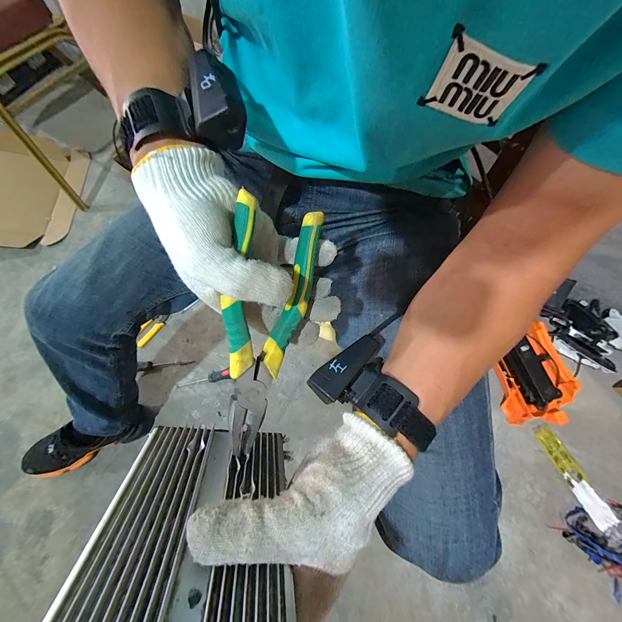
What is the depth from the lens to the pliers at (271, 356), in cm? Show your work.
Opposite edges: (244, 190), (238, 457)
Real span across the line of sight ≈ 21.2 cm
Span in pixels = √((244 - 238)² + (457 - 190)²) = 267 px
Focal length ≈ 290 px
Distance from the camera = focal length · real span / span in pixels = 290 · 21.2 / 267 = 23.0 cm
